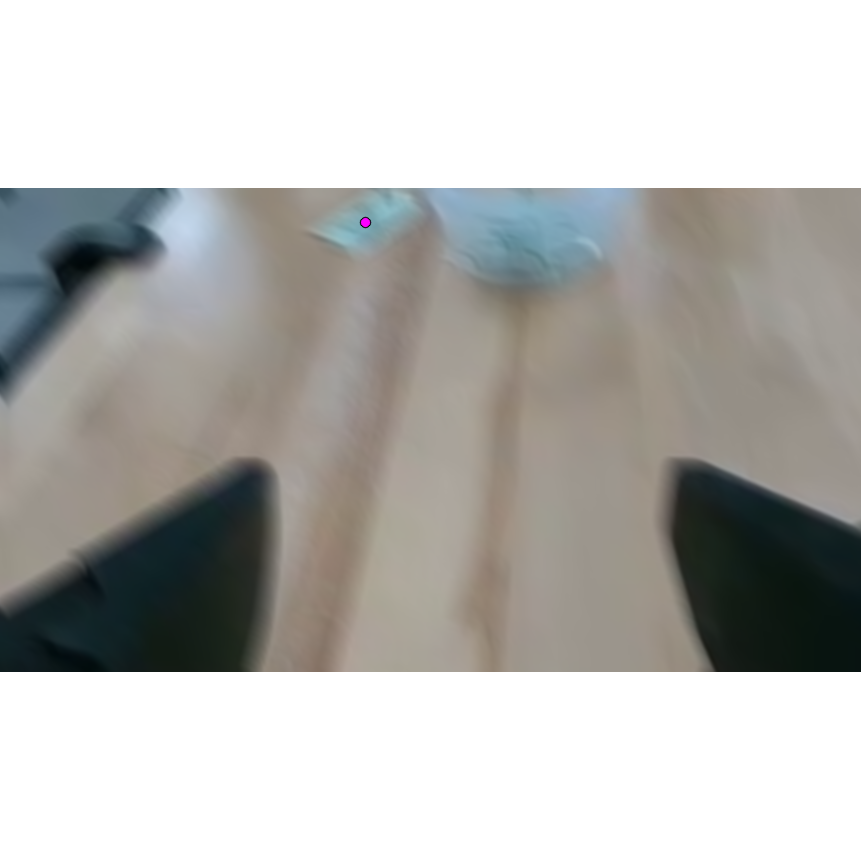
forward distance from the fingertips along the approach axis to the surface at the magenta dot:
36 cm
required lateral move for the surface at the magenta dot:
left
